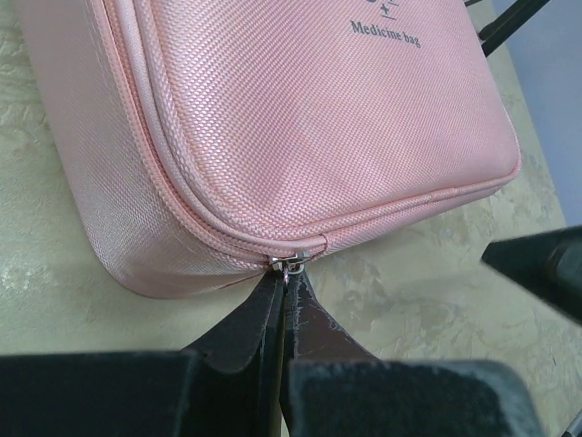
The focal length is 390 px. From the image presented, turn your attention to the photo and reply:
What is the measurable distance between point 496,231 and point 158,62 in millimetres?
416

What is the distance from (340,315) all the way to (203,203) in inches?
6.54

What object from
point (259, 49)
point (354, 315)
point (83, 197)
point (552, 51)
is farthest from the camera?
point (552, 51)

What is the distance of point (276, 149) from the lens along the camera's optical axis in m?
0.122

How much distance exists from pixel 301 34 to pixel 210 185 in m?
0.073

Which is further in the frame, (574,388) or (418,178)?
(574,388)

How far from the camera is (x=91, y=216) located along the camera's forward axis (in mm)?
151

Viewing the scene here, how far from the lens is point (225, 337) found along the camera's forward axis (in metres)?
0.085

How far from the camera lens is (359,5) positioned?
16.9 centimetres

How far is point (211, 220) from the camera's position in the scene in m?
0.107

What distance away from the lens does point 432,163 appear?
0.172 meters

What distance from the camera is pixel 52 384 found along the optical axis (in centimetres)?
3.3

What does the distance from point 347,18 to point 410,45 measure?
45mm

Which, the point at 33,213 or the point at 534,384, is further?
the point at 534,384

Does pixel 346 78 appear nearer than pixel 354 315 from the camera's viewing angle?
Yes

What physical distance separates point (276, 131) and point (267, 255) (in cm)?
3.9

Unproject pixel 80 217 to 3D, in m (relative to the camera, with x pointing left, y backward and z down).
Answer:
(0.091, -0.171, 0.000)

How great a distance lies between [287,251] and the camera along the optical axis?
0.392 feet

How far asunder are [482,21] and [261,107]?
634 millimetres

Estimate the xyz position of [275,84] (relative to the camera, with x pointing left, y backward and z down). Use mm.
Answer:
(5, -128, -44)

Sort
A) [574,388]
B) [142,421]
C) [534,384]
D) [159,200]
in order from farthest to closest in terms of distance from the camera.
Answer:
[574,388]
[534,384]
[159,200]
[142,421]

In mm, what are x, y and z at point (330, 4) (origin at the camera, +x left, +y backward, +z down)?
(-16, -156, -87)

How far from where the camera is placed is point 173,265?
12.7cm
